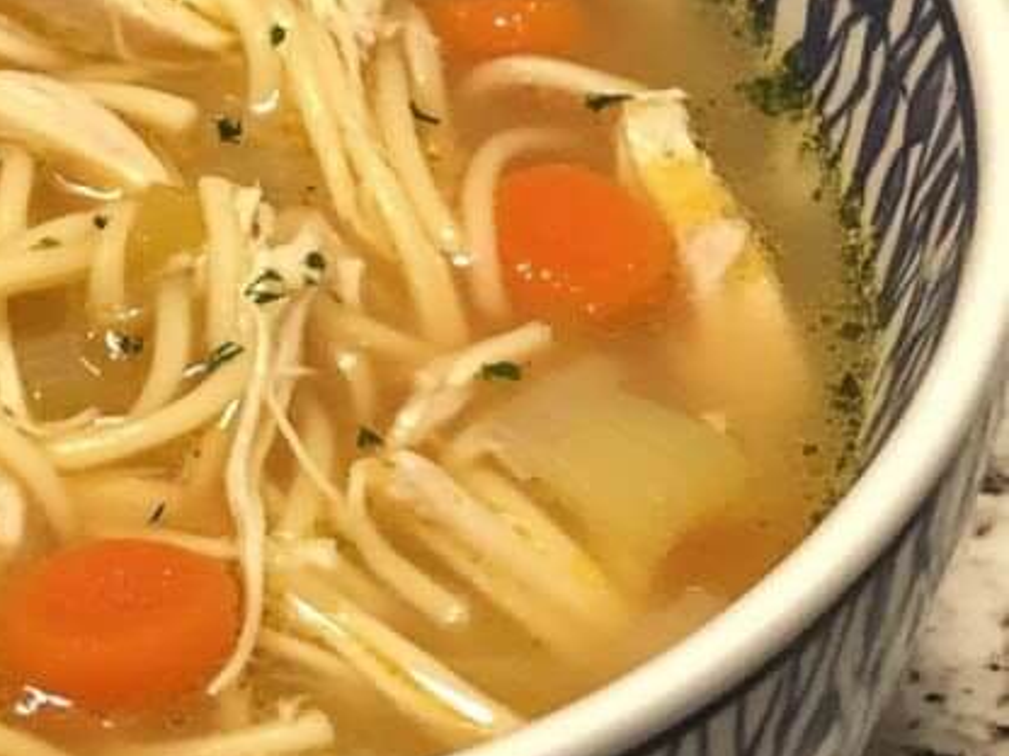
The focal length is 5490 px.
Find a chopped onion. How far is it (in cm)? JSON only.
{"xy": [619, 464], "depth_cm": 44.9}
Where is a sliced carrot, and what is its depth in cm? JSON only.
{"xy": [115, 626], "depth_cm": 43.2}
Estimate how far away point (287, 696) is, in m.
0.43
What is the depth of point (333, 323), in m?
0.47
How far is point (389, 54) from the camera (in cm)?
49.2
